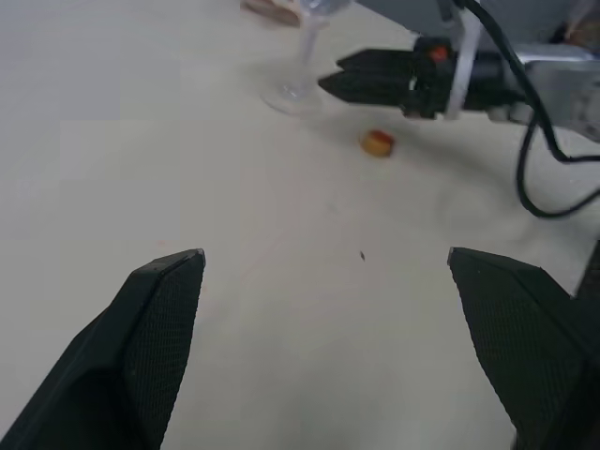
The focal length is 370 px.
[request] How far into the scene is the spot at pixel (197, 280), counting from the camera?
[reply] Approximately 3.9 inches.
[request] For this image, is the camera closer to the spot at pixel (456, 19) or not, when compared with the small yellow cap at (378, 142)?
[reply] Yes.
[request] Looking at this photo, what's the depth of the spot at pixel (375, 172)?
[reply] Approximately 12.7 inches.
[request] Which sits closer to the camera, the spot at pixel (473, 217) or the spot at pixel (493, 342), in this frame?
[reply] The spot at pixel (493, 342).
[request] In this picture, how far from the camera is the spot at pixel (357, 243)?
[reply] Approximately 10.2 inches.
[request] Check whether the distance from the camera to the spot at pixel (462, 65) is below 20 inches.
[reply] Yes.
